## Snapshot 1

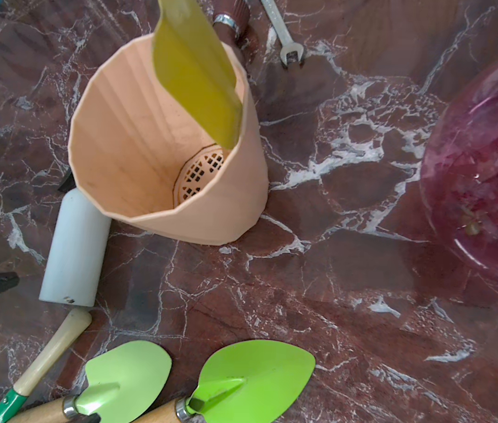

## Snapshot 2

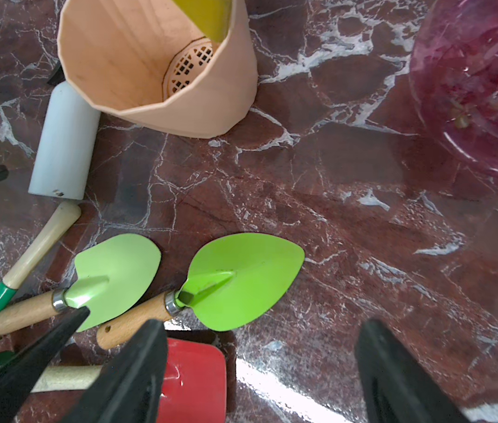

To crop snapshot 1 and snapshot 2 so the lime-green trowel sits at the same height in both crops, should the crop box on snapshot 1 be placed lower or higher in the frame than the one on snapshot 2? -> lower
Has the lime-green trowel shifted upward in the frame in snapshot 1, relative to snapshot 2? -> no
